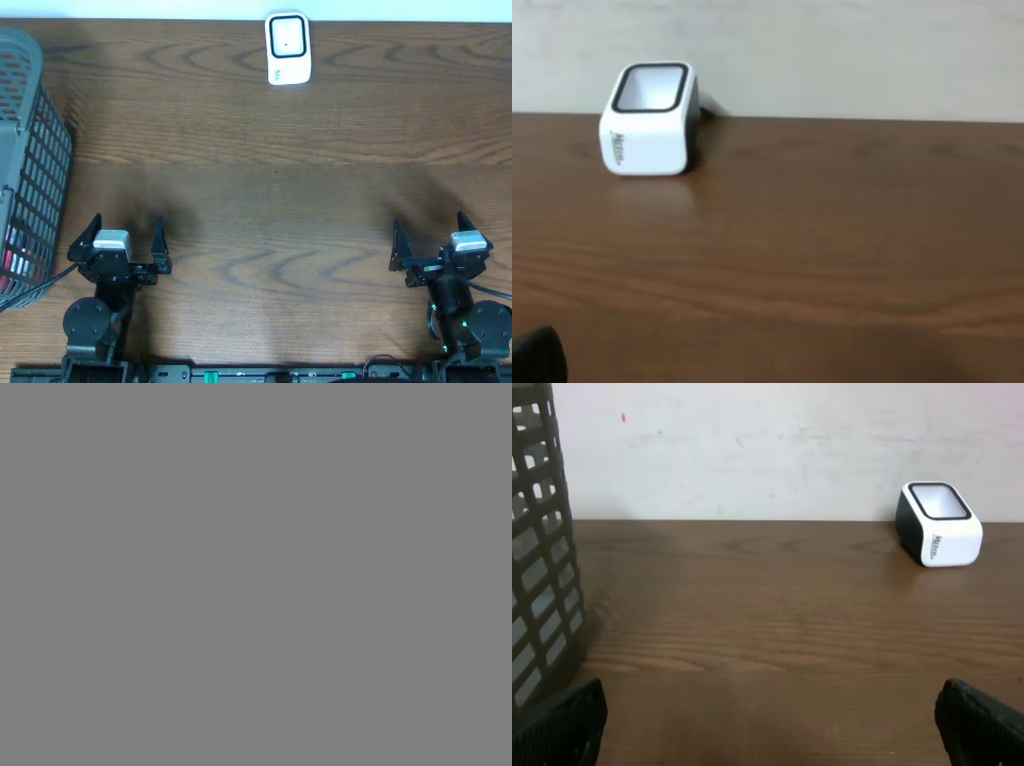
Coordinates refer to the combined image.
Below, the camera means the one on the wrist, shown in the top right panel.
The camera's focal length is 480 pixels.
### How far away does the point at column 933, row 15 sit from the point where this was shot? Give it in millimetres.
523 mm.

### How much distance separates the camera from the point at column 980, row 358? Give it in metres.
0.29 m.

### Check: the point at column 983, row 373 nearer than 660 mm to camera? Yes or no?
Yes.

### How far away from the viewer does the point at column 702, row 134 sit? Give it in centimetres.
58 cm.

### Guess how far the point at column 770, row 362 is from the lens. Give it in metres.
0.30 m.

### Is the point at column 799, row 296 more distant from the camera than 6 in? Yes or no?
Yes.

